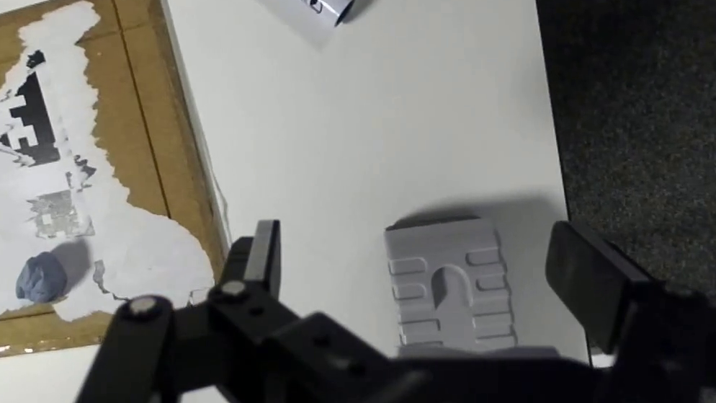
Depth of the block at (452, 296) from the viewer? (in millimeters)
approximately 237 millimeters

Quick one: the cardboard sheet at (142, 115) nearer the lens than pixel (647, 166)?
yes

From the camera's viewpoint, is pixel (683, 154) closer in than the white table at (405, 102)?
no

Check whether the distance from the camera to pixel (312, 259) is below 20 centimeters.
no

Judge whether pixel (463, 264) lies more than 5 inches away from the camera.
yes

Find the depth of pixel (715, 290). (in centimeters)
approximately 103.9 centimeters

